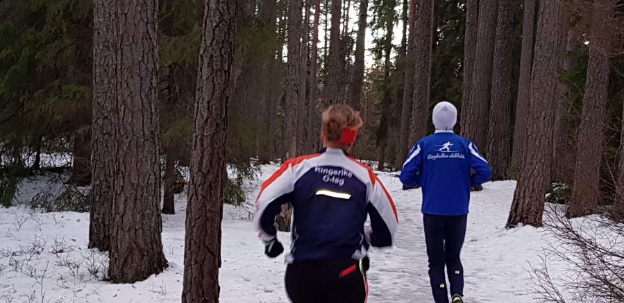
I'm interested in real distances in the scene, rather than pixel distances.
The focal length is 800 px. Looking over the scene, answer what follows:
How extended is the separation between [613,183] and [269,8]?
1233 centimetres

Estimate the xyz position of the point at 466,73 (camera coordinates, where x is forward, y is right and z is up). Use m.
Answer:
(24.82, 4.85, 2.44)

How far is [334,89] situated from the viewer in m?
19.1

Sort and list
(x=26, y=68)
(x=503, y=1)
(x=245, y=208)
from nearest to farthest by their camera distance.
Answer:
(x=26, y=68) → (x=245, y=208) → (x=503, y=1)

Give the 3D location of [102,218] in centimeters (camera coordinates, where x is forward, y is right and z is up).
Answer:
(1064, -267, -88)

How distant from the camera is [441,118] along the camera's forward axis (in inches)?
317

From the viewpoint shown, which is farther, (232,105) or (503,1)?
(503,1)

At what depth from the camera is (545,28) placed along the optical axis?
45.9 feet

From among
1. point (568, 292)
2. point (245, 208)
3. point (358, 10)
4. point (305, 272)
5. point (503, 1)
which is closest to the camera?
point (305, 272)

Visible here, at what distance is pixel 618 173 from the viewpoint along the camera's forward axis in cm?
1219

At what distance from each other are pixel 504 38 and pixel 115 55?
17386mm

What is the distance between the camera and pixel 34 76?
15179 mm

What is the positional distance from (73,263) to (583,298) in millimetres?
6643

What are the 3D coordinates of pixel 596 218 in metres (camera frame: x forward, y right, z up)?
(5.30, 1.96, -0.45)

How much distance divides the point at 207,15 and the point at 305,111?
113 ft

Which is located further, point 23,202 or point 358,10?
point 358,10

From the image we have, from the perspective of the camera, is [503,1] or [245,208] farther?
[503,1]

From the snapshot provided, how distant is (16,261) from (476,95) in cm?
1558

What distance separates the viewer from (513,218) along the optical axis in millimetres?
13941

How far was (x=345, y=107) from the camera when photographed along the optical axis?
4.95 meters

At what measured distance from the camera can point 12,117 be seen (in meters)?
15.6

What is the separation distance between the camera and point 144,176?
896cm

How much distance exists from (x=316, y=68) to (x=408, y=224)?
26797 millimetres
